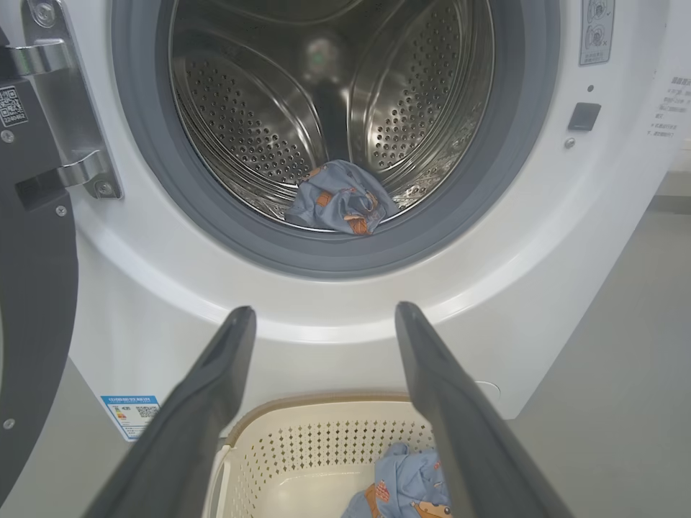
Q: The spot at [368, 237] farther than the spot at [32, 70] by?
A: 16.4 cm
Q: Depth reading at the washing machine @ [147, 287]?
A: 31.3 cm
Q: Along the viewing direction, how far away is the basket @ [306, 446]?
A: 45.1 cm
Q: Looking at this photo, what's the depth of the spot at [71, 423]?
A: 50.2 cm
